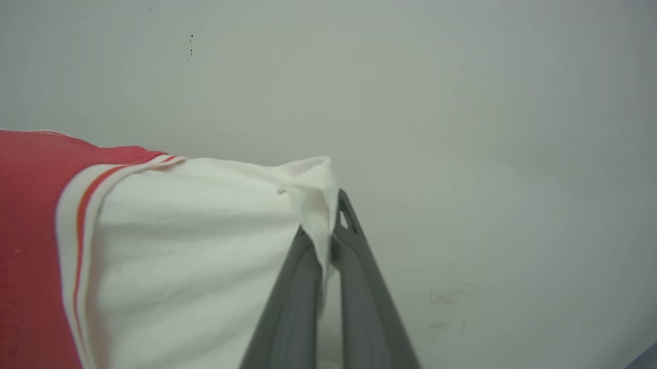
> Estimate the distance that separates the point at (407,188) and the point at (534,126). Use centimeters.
24cm
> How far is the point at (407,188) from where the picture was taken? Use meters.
0.50m
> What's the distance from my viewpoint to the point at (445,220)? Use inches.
20in
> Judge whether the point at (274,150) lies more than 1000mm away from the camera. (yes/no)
no
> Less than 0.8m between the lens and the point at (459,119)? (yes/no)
yes
